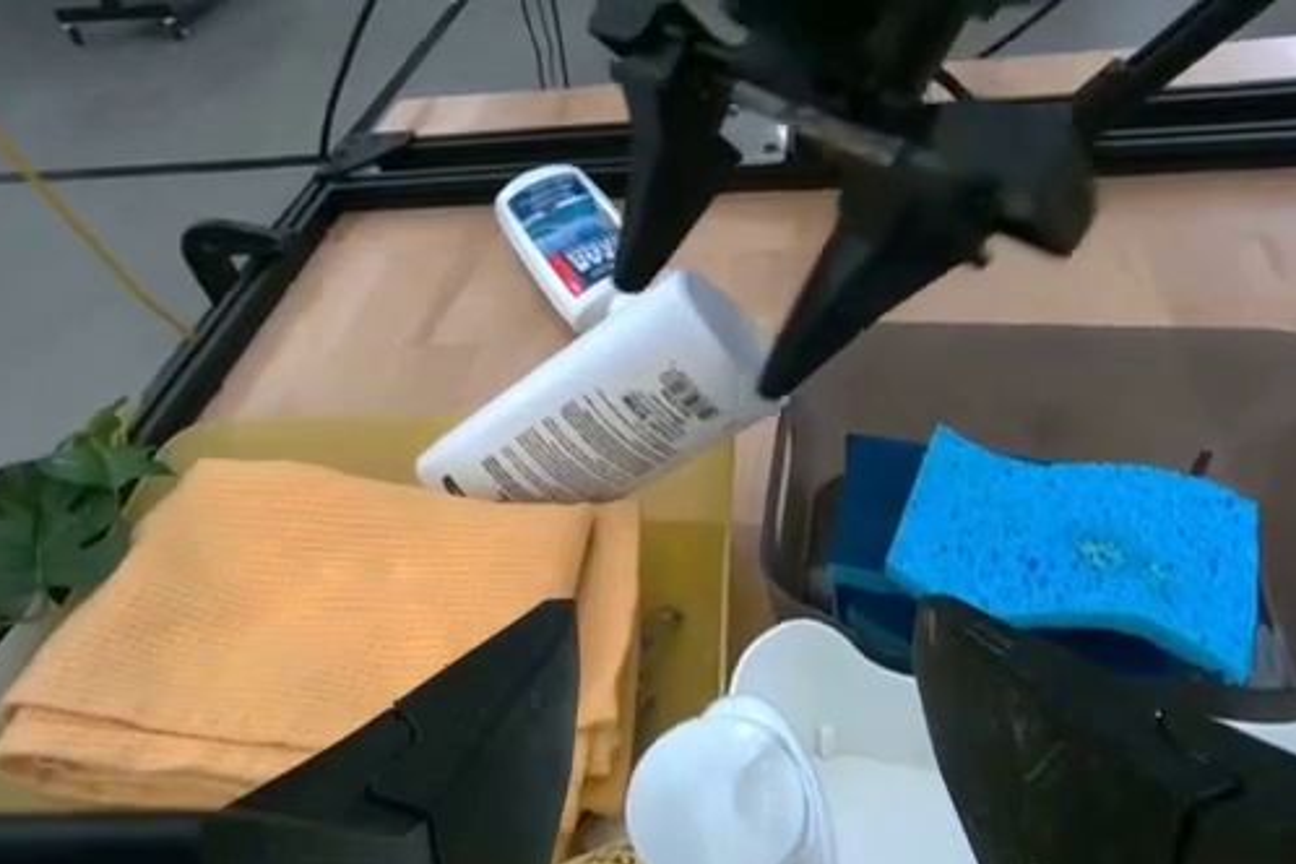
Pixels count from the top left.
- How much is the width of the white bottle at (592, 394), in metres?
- Approximately 0.055 metres.
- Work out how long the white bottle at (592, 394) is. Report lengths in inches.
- Approximately 4.6 inches.
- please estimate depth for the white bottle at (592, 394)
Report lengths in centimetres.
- Approximately 28.4 centimetres.
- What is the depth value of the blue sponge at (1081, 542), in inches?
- Approximately 10.2 inches.
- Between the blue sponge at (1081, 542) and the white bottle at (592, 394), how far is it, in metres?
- Approximately 0.162 metres.
